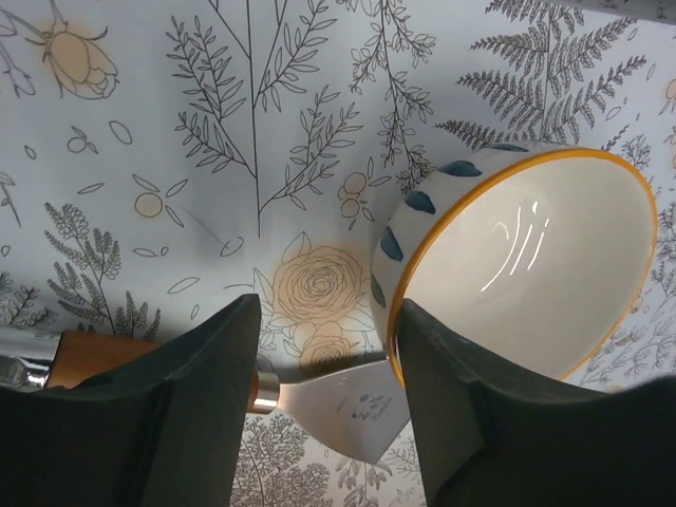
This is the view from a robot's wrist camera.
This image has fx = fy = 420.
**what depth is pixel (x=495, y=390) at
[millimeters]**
68 mm

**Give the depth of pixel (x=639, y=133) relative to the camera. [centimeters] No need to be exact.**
20 cm

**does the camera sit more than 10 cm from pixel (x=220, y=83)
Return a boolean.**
True

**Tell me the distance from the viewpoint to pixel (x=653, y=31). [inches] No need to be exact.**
7 in

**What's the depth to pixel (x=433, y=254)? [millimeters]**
176 mm

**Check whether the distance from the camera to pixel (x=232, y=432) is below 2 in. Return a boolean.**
False

